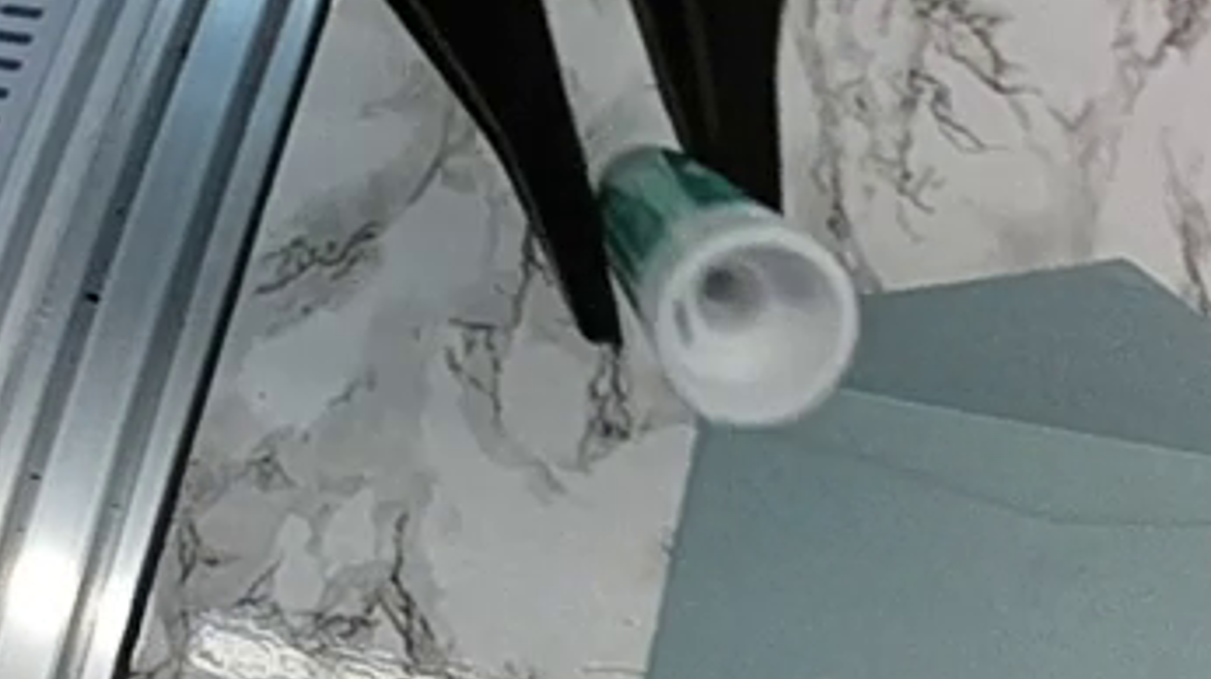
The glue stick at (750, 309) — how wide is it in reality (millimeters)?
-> 18 millimeters.
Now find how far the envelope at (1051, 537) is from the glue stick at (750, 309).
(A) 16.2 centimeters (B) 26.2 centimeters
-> (B)
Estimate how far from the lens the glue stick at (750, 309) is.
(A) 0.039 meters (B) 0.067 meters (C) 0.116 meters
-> (C)
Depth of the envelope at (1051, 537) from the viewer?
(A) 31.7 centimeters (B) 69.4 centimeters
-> (A)
